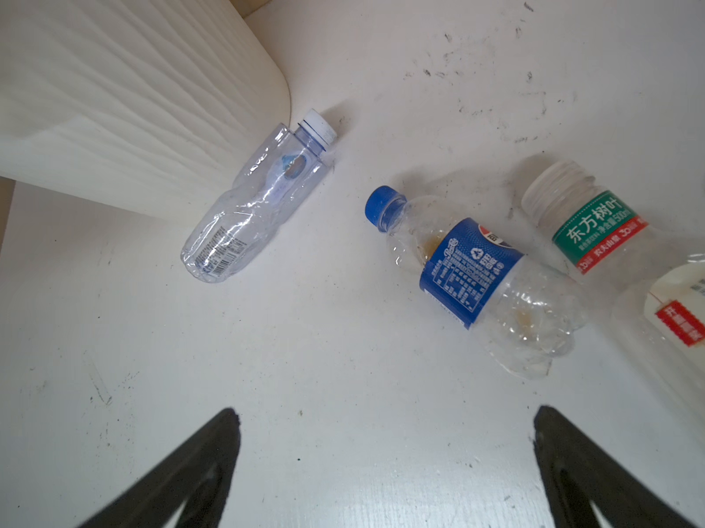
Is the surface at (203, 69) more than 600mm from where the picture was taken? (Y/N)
N
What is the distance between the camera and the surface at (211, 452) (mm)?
88mm
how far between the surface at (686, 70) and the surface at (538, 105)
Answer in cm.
9.5cm
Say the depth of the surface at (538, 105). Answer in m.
0.225m
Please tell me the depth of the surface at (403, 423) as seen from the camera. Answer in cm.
22.5cm
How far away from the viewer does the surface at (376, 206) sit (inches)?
8.7in
